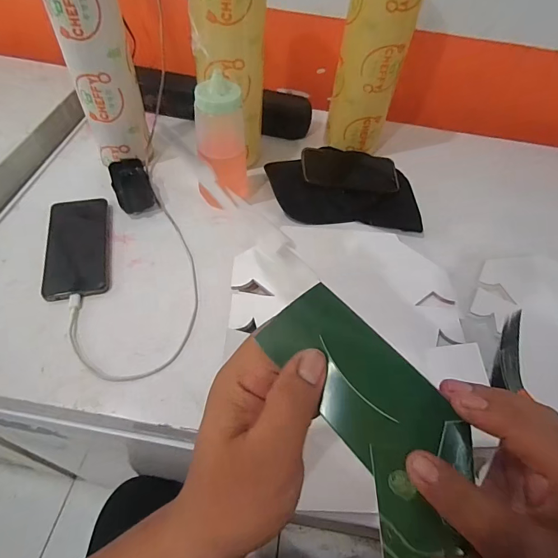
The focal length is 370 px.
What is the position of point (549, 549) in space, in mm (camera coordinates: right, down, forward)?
(124, 124, 171)

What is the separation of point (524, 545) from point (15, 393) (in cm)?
45.5

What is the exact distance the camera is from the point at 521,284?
54.9 centimetres

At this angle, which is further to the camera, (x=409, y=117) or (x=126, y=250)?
(x=409, y=117)

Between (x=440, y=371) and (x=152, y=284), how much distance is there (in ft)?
1.21

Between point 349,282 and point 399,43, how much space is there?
356 mm

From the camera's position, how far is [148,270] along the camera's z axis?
0.51 metres

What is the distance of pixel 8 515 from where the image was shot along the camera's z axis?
1.00 m

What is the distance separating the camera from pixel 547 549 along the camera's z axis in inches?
6.71

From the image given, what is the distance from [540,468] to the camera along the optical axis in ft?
0.56

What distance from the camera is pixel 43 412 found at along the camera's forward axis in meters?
0.41

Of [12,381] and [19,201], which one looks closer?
[12,381]

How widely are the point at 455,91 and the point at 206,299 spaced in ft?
2.48

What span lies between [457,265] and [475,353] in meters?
0.18

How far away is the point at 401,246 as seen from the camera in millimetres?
527

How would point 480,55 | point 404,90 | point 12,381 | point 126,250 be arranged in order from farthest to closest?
1. point 404,90
2. point 480,55
3. point 126,250
4. point 12,381

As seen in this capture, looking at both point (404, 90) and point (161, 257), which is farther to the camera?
point (404, 90)

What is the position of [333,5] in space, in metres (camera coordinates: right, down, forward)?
(0.102, -0.511, 0.698)

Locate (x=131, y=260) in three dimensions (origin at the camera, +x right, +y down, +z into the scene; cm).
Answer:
(-20.1, -2.5, 51.0)

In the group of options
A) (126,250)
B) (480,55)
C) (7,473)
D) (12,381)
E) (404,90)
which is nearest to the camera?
(12,381)

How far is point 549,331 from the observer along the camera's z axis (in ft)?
1.69

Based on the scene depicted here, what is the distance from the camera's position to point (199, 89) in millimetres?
461

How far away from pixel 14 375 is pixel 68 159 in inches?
15.01
